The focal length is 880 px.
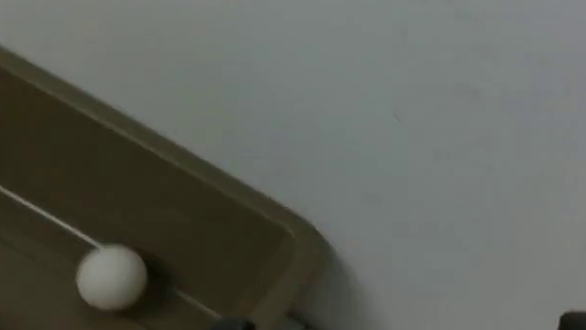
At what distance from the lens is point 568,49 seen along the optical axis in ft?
1.175

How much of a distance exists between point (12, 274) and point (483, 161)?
29.3cm

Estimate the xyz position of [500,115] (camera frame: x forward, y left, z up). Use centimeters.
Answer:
(39.7, -9.5, 2.3)

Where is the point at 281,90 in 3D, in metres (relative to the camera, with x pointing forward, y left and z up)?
(0.459, 0.006, 0.039)

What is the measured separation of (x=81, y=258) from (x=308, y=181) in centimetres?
16.1

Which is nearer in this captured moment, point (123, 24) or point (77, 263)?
point (123, 24)

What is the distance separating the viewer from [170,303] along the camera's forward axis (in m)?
0.548

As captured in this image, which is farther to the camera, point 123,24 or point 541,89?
point 123,24

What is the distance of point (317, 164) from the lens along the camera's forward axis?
0.480 meters

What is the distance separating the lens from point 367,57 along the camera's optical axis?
16.41 inches

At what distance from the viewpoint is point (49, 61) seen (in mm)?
542

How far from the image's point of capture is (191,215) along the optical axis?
0.519 metres

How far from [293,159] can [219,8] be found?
9.3cm

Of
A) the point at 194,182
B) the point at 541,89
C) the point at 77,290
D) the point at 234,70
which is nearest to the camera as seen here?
the point at 541,89

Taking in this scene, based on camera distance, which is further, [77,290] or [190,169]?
[77,290]

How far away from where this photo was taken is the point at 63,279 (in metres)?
0.545

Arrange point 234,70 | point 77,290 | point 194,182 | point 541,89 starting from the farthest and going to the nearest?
point 77,290 > point 194,182 > point 234,70 > point 541,89

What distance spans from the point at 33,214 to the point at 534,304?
0.315 m

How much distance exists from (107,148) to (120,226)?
5.9 centimetres

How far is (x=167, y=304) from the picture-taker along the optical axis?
547 mm

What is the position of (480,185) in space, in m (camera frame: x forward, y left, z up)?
(0.429, -0.093, -0.010)

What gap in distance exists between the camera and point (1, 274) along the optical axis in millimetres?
541

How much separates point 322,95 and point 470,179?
86 millimetres
